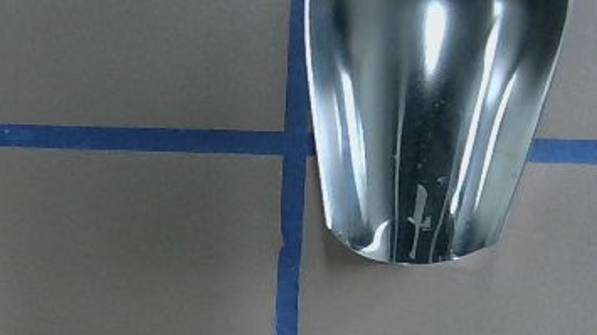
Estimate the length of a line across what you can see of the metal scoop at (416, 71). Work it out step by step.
Physical size ≈ 9.3 cm
Opposite edges: (306, 71), (554, 71)
Size in the image = 554 - 306 = 248 px
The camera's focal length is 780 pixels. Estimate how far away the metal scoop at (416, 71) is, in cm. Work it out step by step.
Depth = focal length · physical size / size in the image = 780 · 9.3 / 248 = 29.3 cm
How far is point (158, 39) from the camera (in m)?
0.34
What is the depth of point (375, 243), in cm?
32.0
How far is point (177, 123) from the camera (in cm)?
33.7
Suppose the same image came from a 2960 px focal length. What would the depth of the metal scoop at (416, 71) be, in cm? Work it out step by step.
Depth = focal length · physical size / size in the image = 2960 · 9.3 / 248 = 111.0 cm
